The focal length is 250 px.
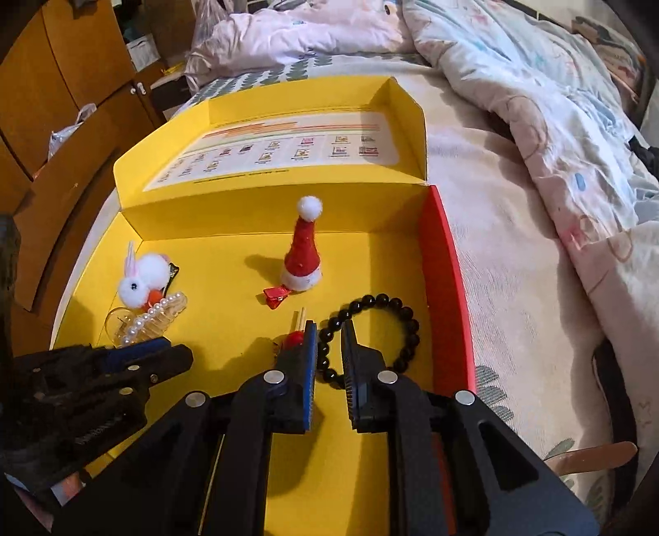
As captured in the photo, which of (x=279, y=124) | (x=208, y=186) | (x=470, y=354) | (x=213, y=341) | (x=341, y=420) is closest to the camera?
(x=470, y=354)

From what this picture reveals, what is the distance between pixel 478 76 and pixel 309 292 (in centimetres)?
45.6

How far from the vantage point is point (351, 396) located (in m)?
0.072

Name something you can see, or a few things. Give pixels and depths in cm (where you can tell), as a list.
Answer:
- yellow box (231,285): 20.2 cm
- wooden cabinet (62,95)
- opened lid (284,153): 22.9 cm
- rumpled quilt (536,95)
- black bead bracelet (373,330)

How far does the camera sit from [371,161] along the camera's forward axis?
7.87 inches

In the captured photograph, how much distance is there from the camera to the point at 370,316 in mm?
172

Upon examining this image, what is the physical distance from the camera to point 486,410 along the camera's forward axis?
5.4 cm

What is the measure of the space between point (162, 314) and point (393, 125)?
0.306 metres

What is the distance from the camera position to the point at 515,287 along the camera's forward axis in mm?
170

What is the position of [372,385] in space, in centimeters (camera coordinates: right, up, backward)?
(1.5, -3.9, -7.5)

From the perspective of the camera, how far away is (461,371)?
0.101 meters

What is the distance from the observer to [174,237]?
24.8 cm

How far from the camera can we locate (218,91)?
49.8 cm

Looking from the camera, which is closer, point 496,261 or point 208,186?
point 496,261

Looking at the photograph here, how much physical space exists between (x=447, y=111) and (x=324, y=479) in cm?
47.6

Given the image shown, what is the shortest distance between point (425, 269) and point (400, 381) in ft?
0.415

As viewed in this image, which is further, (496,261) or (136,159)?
(136,159)

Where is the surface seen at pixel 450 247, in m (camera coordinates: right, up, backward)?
(0.073, 0.010, -0.135)
